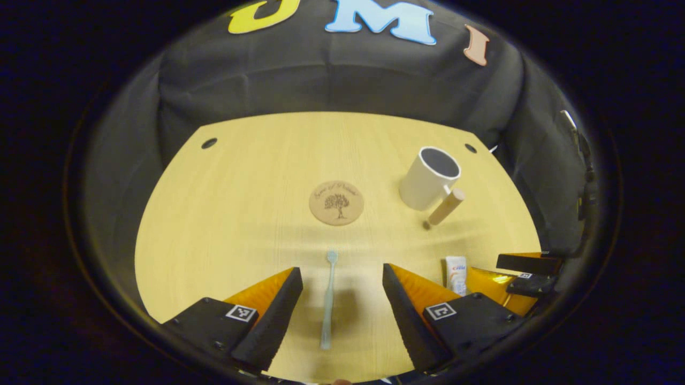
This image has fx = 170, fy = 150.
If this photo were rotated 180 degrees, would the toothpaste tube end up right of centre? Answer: no
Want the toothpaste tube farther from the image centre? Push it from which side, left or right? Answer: left
